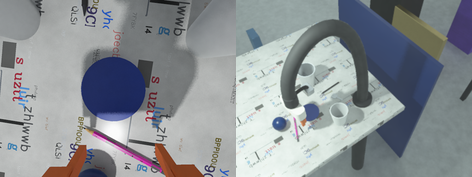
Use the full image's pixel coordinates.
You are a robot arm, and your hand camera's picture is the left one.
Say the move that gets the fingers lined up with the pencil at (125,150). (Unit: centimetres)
0.7 centimeters right, then 1.9 centimeters down
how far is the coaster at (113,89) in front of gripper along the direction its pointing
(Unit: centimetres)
3.1 centimeters
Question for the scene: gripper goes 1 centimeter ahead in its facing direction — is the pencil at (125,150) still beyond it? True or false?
true
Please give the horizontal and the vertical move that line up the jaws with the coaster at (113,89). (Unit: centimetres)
1.0 centimeters left, then 6.5 centimeters up
